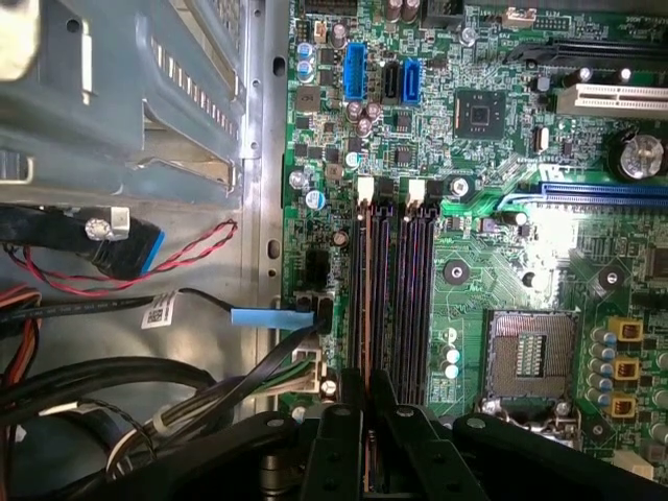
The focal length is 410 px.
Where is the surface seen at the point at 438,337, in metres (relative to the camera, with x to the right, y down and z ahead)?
(0.049, 0.039, 0.193)

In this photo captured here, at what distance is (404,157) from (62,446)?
8.28 inches

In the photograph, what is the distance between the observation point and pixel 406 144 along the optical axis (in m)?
0.185

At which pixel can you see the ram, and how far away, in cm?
(364, 292), 18.1 cm

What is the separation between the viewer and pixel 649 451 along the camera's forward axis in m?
0.200

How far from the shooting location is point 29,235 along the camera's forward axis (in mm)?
111

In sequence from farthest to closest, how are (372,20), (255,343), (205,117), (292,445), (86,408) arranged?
(255,343)
(372,20)
(86,408)
(205,117)
(292,445)

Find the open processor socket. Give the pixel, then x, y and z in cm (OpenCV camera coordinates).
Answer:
(533, 349), at (9.5, 4.5, 19.5)

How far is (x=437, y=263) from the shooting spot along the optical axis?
0.190 m

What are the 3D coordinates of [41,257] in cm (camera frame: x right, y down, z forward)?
(-13.1, 0.1, 18.2)

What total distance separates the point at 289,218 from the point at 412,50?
92 mm

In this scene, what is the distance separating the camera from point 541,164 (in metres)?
0.188

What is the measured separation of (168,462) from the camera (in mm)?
87

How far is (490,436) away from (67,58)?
0.110 m

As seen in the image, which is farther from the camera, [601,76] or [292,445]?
[601,76]

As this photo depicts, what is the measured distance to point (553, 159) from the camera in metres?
0.188

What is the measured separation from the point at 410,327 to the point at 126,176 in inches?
5.51

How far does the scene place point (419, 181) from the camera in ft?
0.550

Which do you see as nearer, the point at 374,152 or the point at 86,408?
the point at 86,408
